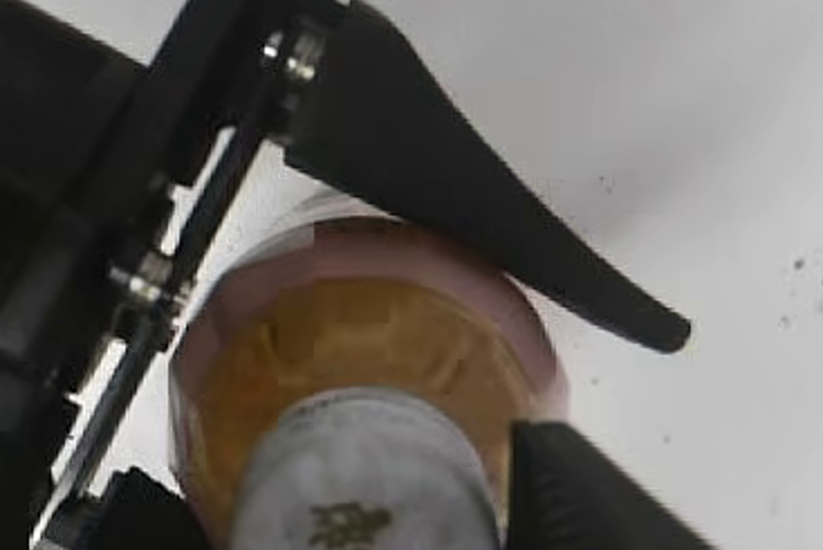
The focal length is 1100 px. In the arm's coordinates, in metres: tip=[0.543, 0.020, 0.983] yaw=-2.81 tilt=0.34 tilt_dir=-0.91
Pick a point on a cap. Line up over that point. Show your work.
Cap: at (362, 542)
Spot straight below the gripper: (272, 513)
Error right in the picture ≈ 0.009 m
Error up in the picture ≈ 0.000 m
Picture right, in the arm's axes = (cos(yaw), sin(yaw)) = (cos(-2.81), sin(-2.81)) = (-0.946, -0.326)
Picture up, in the arm's axes = (-sin(yaw), cos(yaw)) = (0.326, -0.946)
Move = error right · picture right + error up · picture up = 0.009 · (-0.946, -0.326) + 0.000 · (0.326, -0.946) = (-0.009, -0.003) m
Target = tip + move = (0.543, 0.020) + (-0.009, -0.003) = (0.534, 0.017) m
Distance to move = √((-0.009)² + (-0.003)²) = 0.009 m
Lined up already (within 0.02 m)? 0.009 < 0.02, so yes
